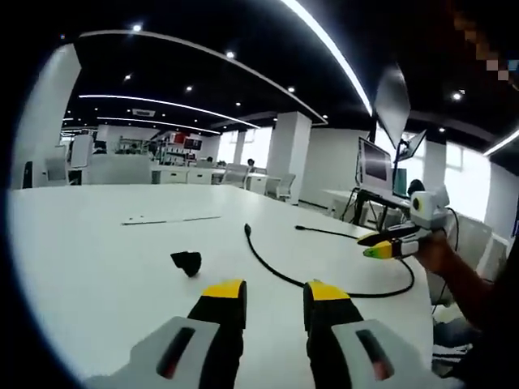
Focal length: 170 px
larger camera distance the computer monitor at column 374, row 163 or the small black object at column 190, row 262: The computer monitor
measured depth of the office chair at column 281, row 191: 382.1 cm
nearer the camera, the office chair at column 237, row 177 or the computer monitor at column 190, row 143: The office chair
